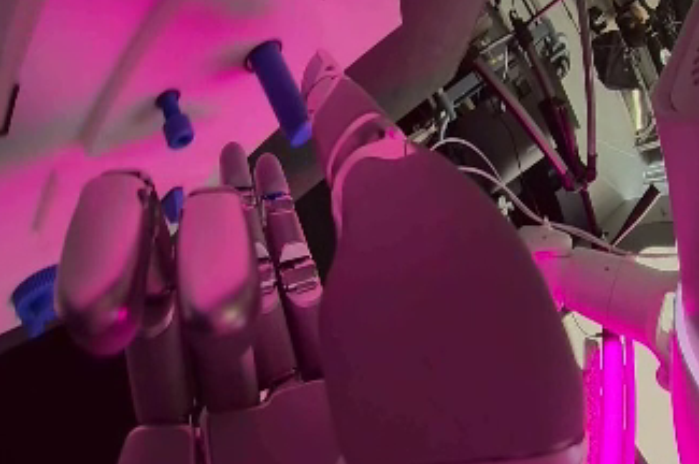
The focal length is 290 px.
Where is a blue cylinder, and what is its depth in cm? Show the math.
Pixel: (267, 63)
Edges: (258, 45), (306, 141)
Span in pixels = √((306 - 258)² + (141 - 45)²) = 107 px
Real span ≈ 4.7 cm
Distance = focal length × real span / span in pixels = 290 × 4.7 / 107 = 12.7 cm
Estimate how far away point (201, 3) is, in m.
0.091
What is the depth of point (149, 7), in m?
0.076
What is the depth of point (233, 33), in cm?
11.7
